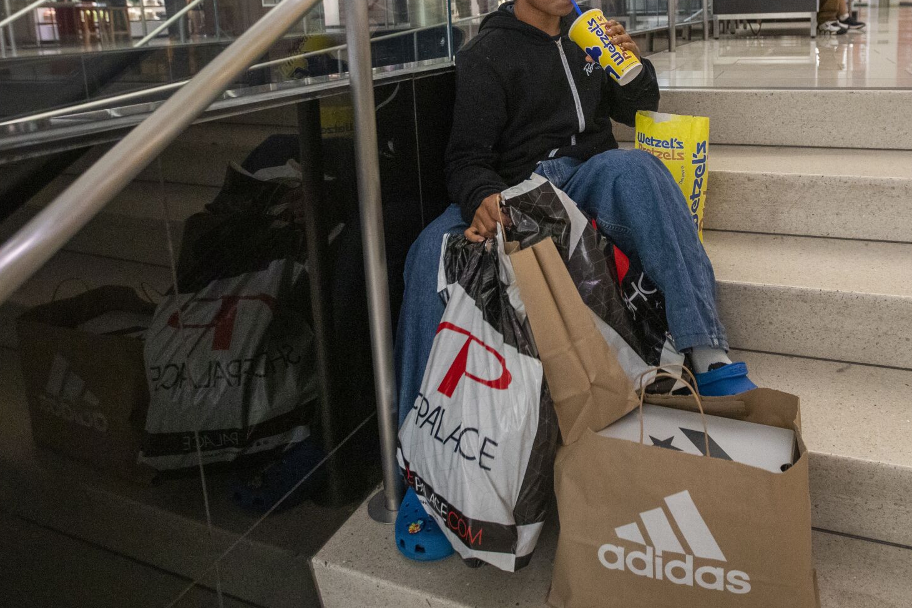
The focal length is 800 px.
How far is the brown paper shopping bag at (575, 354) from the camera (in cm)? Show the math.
Edges: (546, 238), (601, 430)
True size ≈ 32.3 cm
Apparent size = √((601 - 546)² + (430 - 238)²) = 200 px
Distance = focal length · true size / apparent size = 800 · 32.3 / 200 = 129.2 cm
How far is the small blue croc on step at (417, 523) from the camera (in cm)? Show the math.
Edges: (406, 490), (451, 555)
True size ≈ 13.7 cm
Apparent size = √((451 - 406)² + (555 - 490)²) = 79 px
Distance = focal length · true size / apparent size = 800 · 13.7 / 79 = 138.7 cm
